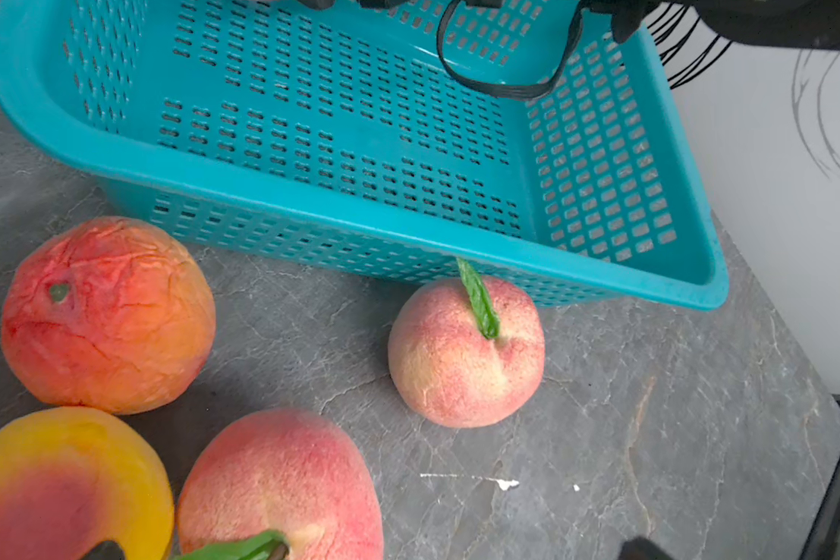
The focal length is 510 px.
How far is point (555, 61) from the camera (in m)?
0.410
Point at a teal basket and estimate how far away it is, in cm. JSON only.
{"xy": [280, 130], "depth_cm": 31.3}
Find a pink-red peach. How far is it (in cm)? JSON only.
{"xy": [467, 379], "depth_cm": 23.3}
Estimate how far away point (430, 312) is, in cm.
24.2
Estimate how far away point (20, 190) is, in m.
0.235
